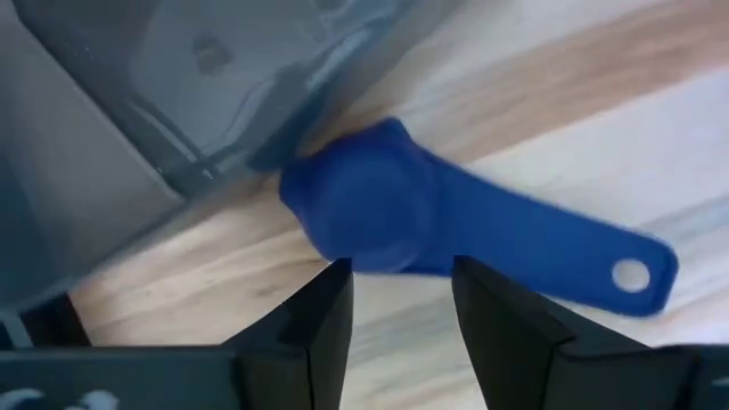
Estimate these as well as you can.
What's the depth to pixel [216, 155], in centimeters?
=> That's 13.3 centimeters.
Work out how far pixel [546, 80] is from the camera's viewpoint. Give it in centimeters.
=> Maybe 13.3 centimeters.
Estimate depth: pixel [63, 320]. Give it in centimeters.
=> I'd estimate 13.5 centimeters.
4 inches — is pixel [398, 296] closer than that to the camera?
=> no
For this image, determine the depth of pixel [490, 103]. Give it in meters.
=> 0.133 meters, roughly.
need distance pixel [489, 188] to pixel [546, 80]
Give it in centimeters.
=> They're about 4.4 centimeters apart.
